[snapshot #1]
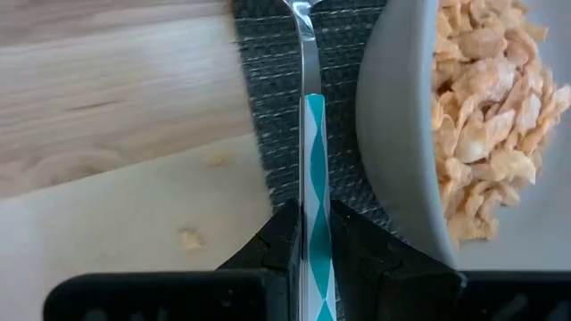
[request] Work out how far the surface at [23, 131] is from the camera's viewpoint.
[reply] 4 inches
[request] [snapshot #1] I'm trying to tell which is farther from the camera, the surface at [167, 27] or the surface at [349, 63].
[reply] The surface at [349, 63]
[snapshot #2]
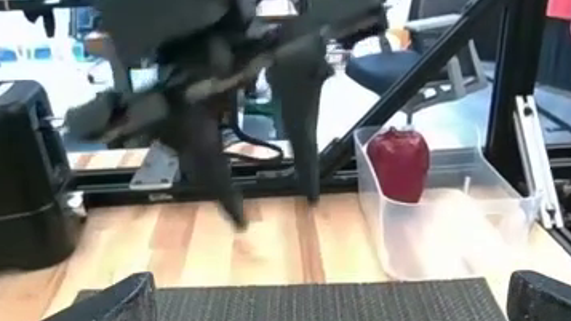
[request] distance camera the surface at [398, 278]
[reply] 18 inches
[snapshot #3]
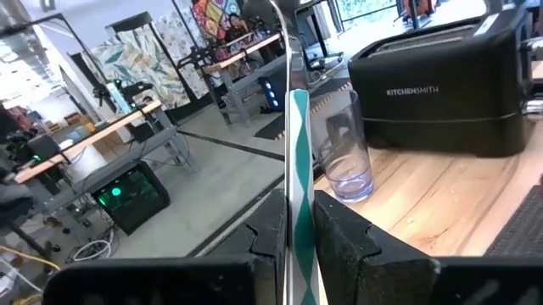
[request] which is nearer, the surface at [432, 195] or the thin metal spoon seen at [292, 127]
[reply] The thin metal spoon seen at [292, 127]
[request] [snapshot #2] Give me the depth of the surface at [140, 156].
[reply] 29 inches
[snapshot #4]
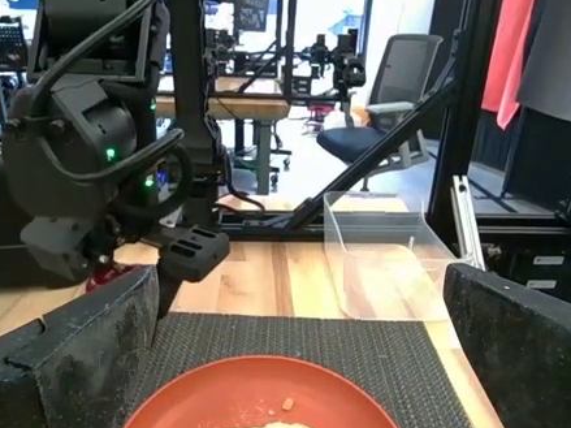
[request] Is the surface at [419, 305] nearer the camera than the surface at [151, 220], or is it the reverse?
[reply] The surface at [151, 220]
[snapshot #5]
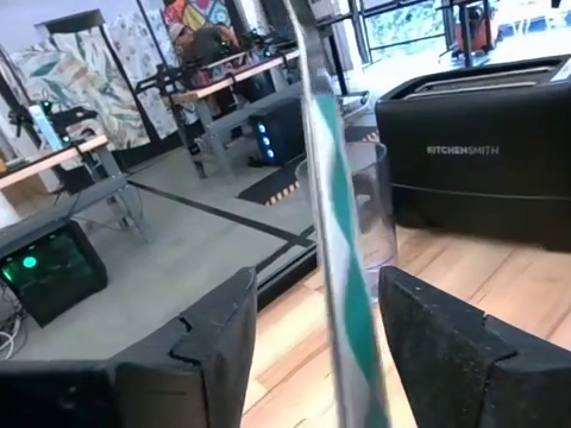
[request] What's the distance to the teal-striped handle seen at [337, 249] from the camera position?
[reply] 4 inches
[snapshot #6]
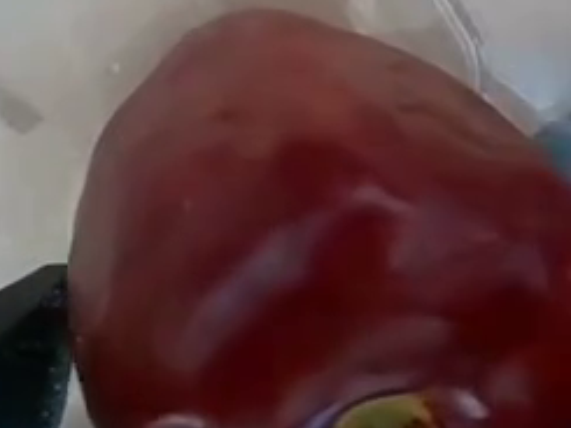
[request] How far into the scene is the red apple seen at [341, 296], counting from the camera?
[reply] 3 inches
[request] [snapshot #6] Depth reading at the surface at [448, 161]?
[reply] 3 inches
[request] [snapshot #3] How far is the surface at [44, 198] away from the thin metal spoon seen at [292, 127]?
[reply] 122 inches
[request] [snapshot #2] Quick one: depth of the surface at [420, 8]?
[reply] 102 inches
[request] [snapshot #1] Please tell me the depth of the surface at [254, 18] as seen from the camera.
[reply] 4 inches
